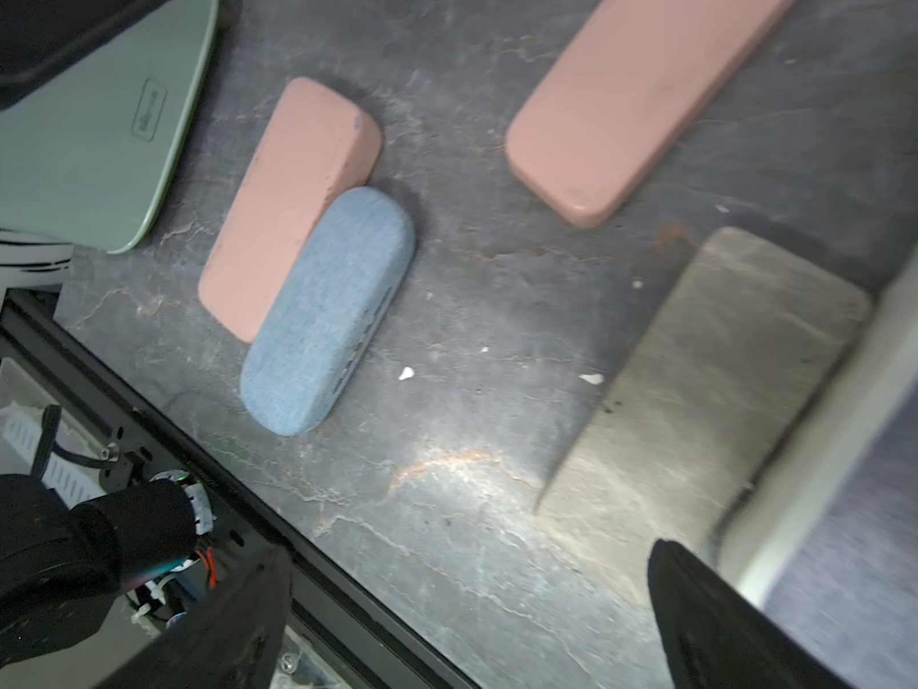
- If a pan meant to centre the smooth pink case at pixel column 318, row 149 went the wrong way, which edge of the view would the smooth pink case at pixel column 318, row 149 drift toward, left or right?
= left
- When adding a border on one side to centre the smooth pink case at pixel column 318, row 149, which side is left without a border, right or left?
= right
